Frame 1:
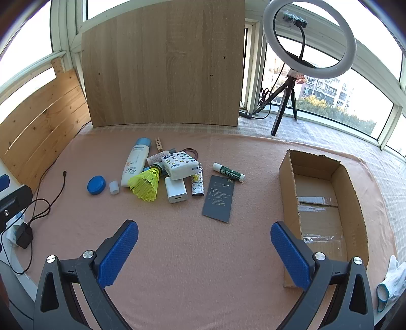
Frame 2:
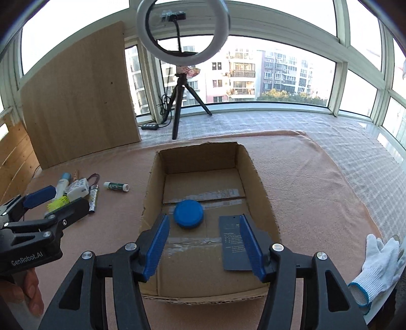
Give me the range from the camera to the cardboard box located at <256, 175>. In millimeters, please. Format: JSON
{"estimate_mm": 235}
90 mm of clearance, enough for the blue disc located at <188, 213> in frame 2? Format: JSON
{"estimate": true}
